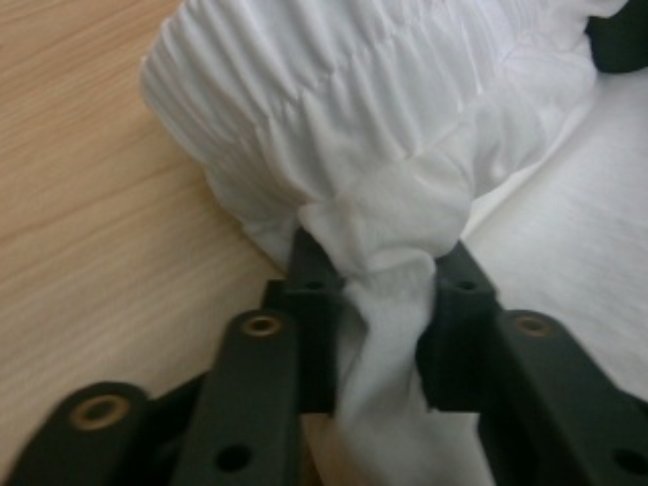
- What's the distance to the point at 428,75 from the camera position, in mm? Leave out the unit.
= 83
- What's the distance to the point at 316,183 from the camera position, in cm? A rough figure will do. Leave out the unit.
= 8
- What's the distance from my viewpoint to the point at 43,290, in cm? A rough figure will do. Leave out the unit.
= 11
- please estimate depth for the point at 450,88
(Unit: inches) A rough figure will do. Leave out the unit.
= 3
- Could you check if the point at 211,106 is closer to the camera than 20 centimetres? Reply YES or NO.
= YES
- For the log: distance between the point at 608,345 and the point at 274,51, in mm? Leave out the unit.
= 92
